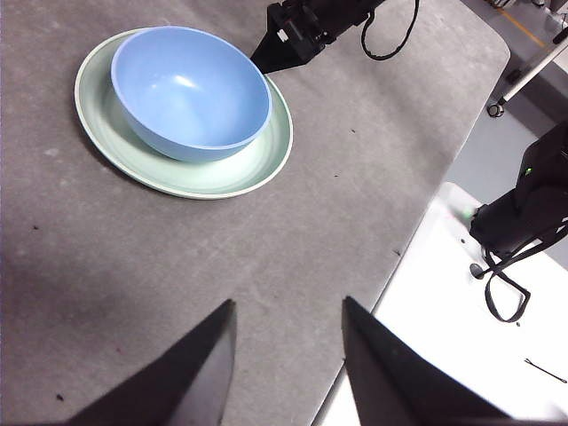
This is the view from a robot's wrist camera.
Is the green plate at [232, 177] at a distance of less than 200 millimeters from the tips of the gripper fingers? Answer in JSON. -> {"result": false}
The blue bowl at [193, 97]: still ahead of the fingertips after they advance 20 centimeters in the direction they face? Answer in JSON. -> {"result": true}
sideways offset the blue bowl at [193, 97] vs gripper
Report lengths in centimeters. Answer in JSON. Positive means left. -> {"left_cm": 9.9}
